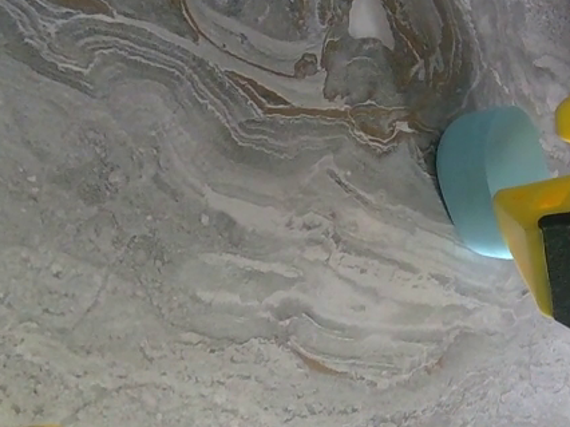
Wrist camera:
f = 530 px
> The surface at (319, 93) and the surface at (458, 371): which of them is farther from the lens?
The surface at (458, 371).
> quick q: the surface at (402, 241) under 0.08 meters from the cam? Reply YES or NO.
NO
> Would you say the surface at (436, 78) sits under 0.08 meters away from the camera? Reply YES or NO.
NO
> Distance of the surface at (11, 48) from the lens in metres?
0.113 meters or so.
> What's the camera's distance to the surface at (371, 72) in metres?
I'd estimate 0.176 meters.
